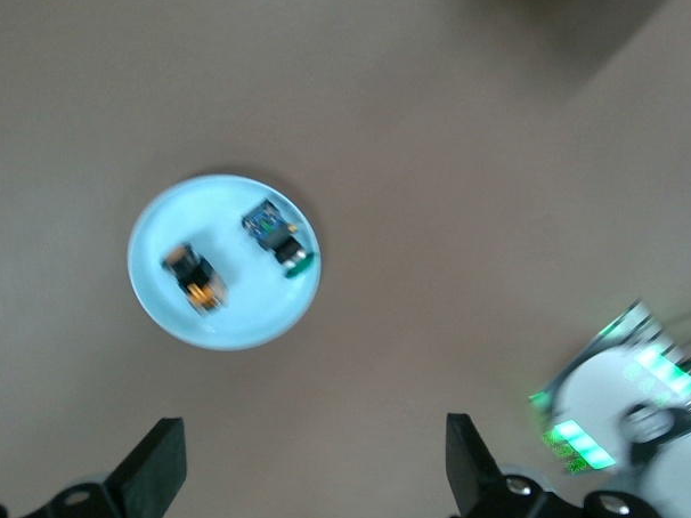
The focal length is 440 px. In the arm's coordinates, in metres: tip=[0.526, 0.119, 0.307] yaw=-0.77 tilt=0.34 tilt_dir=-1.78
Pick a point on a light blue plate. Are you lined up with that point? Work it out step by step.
Light blue plate: at (201, 211)
Spot straight below the gripper: (278, 214)
Gap right in the picture ≈ -0.074 m
Gap up in the picture ≈ 0.003 m
Picture right, in the arm's axes = (cos(yaw), sin(yaw)) = (cos(-0.77), sin(-0.77)) = (0.718, -0.696)
Picture up, in the arm's axes = (-sin(yaw), cos(yaw)) = (0.696, 0.718)
Move = gap right * picture right + gap up * picture up = -0.074 * (0.718, -0.696) + 0.003 * (0.696, 0.718) = (-0.051, 0.054) m
Goal = tip + move = (0.526, 0.119) + (-0.051, 0.054) = (0.475, 0.173) m
Length of the move = sqrt((-0.051)^2 + 0.054^2) = 0.074 m
Lined up (within 0.02 m)? 0.074 >= 0.02, so no
